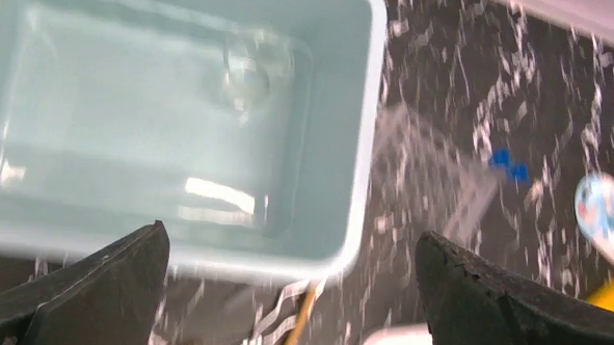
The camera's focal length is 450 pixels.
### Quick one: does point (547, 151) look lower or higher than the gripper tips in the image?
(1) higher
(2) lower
1

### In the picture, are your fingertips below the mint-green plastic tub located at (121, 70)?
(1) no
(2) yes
2

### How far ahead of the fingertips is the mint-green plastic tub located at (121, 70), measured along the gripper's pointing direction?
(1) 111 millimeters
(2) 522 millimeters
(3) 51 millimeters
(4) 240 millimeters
4

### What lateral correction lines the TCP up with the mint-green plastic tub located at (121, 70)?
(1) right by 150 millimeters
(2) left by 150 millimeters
2

